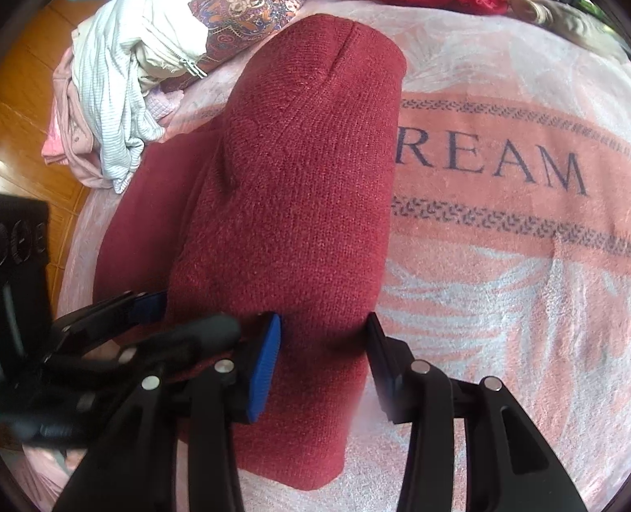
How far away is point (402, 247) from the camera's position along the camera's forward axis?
0.466 feet

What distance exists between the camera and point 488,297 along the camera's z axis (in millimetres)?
115

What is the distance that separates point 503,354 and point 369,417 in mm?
84

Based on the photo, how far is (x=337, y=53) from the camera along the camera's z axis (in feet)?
0.372

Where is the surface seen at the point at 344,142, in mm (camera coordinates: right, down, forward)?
(14, -55, 113)

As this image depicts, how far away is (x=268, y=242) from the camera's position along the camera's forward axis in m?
0.111

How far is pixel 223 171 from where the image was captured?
12.6 cm

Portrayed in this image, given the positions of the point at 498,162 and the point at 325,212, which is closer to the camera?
the point at 325,212

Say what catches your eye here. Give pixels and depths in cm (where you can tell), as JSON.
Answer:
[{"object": "pink blanket", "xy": [504, 277], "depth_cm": 11.3}, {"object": "wooden floor", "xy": [16, 97]}, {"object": "dark red knit sweater", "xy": [287, 186], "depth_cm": 11.2}]

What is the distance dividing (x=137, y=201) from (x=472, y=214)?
0.352 meters

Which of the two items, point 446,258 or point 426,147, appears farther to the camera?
point 426,147

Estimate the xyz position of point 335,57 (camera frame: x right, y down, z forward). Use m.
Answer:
(0.011, -0.116, 0.114)

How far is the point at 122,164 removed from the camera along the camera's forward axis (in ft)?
1.097

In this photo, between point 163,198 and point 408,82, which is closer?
point 408,82

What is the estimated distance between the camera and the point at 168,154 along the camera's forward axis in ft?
0.891

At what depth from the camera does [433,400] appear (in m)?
0.059

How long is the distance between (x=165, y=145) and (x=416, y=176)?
1.047ft

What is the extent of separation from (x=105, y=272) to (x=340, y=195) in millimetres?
310
